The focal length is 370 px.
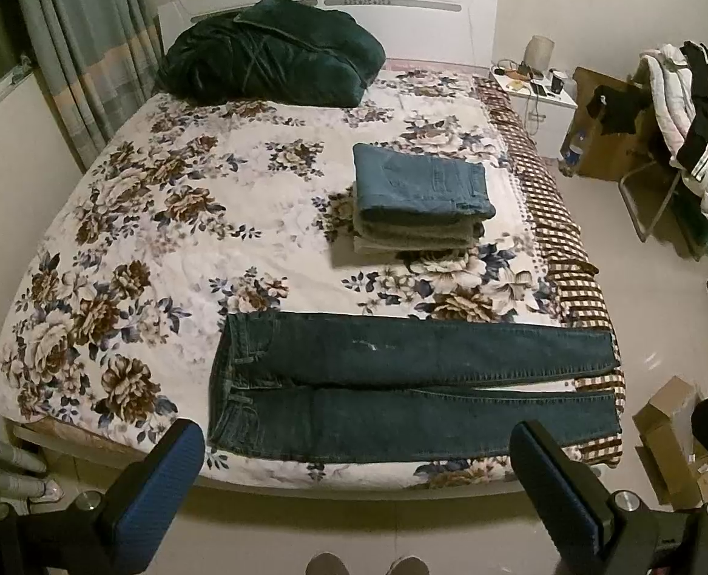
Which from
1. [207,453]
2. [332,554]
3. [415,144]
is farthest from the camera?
[415,144]

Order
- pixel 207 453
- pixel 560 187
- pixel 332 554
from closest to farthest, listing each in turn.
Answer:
pixel 207 453
pixel 332 554
pixel 560 187

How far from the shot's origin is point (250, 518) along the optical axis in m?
0.943

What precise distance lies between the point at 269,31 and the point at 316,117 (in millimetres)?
496

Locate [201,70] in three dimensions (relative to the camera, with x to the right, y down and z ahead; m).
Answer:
(-0.642, -0.936, 1.277)

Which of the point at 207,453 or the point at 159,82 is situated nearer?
the point at 207,453

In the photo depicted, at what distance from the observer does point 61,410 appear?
67.7 cm

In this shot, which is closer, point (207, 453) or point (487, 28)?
point (207, 453)

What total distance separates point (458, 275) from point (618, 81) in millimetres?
2113

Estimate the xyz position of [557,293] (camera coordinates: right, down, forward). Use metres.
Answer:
(0.512, 0.007, 0.829)

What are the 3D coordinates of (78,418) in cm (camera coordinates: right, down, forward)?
(-67.5, 30.6, 67.4)

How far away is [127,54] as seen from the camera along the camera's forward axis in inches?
54.60

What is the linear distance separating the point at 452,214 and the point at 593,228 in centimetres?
142.8

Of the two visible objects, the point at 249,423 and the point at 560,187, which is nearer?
the point at 249,423

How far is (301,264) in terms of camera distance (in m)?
0.894

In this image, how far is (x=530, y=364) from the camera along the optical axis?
735 millimetres

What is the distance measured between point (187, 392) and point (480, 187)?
82.3 centimetres

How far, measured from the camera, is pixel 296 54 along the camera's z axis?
1.286 m

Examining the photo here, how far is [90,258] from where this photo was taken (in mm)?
917

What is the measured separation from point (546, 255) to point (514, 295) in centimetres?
18.1

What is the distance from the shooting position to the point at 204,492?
97.1cm

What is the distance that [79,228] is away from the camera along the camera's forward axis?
98.5cm

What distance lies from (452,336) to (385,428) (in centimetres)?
24.3
